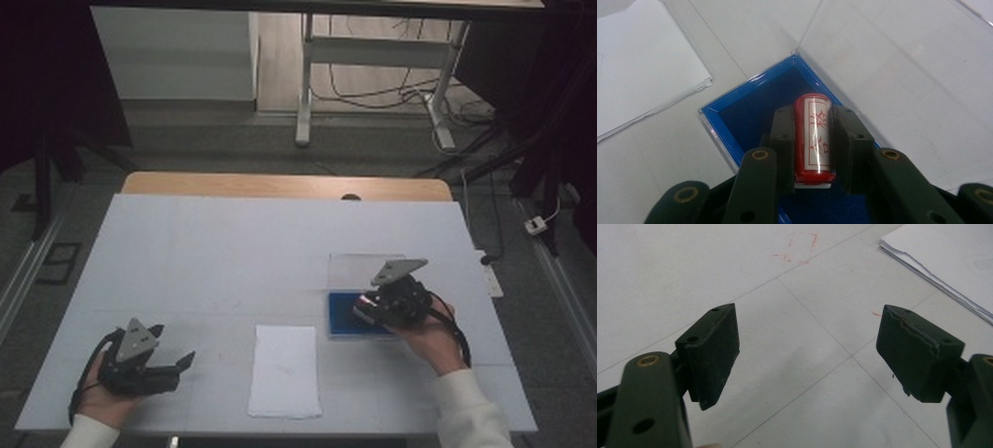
The picture puts the red stamp seen at (812, 140) at a depth of 90 mm.
The camera sees the spot at (852, 185) at a depth of 76 mm.
From the red stamp seen at (812, 140) to the spot at (666, 25) it is 173 mm.
Between the spot at (965, 50) and the spot at (980, 131), the one that lies farther from the camera is the spot at (965, 50).
In this image, the depth of the spot at (706, 132) is roughly 148 mm.
The distance between the camera and the spot at (673, 44) comes out to 171 mm.
